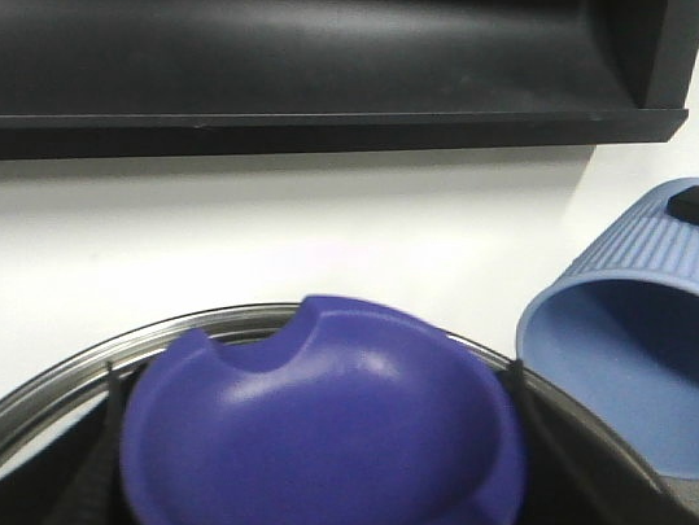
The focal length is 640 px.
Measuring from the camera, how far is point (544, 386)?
0.230 meters

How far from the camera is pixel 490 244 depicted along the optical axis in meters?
0.486

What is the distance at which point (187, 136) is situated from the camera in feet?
1.054

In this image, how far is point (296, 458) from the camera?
3.71 inches

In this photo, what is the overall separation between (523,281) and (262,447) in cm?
44.0

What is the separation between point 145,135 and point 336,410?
0.821 ft

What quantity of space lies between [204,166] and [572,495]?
0.347 meters

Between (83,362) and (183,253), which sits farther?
(183,253)

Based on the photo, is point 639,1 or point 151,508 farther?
point 639,1

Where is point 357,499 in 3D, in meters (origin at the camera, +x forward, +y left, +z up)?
(0.092, -0.001, -0.033)

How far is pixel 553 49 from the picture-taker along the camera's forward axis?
16.20 inches

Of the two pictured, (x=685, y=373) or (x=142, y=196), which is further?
(x=142, y=196)

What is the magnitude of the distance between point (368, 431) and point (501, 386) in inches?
0.87

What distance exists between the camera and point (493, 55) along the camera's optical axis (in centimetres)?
39.6

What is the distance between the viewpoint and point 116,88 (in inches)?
12.53

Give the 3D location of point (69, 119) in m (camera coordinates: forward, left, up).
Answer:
(0.299, 0.134, 0.068)

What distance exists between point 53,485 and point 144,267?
0.344 meters

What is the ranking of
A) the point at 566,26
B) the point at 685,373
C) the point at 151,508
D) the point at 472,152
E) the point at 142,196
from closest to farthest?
the point at 151,508, the point at 685,373, the point at 142,196, the point at 566,26, the point at 472,152

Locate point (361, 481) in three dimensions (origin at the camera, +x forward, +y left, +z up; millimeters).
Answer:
(94, -2, -31)

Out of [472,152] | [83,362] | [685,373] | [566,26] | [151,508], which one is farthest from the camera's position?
[472,152]

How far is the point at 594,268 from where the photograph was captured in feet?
0.676

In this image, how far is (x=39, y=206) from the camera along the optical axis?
37.0cm

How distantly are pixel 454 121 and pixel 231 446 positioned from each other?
12.02 inches
